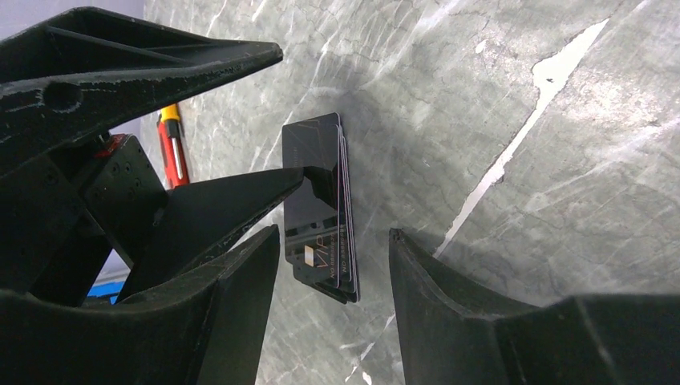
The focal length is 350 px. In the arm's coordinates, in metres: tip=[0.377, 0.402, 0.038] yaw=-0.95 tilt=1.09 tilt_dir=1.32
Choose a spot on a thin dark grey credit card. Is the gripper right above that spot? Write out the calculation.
Thin dark grey credit card: pixel (317, 206)
Going straight down, the gripper lands at: (373, 226)
Gap right in the picture ≈ -0.040 m
Gap up in the picture ≈ 0.005 m
Picture right, in the arm's axes = (cos(yaw), sin(yaw)) = (cos(-0.95), sin(-0.95)) = (0.582, -0.813)
Picture up, in the arm's axes = (-sin(yaw), cos(yaw)) = (0.813, 0.582)
Move = gap right × picture right + gap up × picture up = -0.040 × (0.582, -0.813) + 0.005 × (0.813, 0.582) = (-0.019, 0.035) m
Goal = tip + move = (0.377, 0.402) + (-0.019, 0.035) = (0.358, 0.437) m
Length of the move = √((-0.019)² + 0.035²) = 0.040 m
Lined up (within 0.02 m)? 0.040 ≥ 0.02, so no
